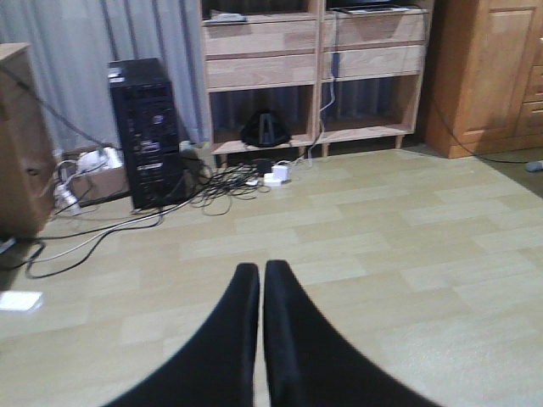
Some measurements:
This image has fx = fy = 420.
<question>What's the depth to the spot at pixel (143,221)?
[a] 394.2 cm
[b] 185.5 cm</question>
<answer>b</answer>
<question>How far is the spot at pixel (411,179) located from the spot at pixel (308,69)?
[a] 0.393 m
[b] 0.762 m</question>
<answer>b</answer>
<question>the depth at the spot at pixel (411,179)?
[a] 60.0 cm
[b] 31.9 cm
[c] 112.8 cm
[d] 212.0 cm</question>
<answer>d</answer>
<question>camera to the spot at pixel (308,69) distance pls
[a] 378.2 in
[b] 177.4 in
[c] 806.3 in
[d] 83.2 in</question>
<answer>d</answer>
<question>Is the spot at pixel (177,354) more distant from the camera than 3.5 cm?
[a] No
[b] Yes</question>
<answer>b</answer>
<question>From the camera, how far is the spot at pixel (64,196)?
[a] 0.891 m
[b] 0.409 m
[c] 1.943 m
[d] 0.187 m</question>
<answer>c</answer>
